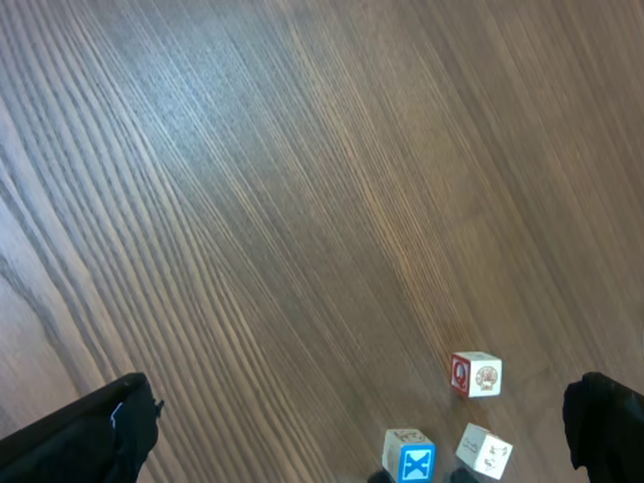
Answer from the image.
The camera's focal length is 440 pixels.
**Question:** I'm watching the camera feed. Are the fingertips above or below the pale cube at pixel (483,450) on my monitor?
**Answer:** above

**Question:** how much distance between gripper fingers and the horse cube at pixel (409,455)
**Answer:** 0.268m

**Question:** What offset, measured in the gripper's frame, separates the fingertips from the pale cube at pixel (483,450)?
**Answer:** right 0.096m / down 0.235m / forward 0.172m

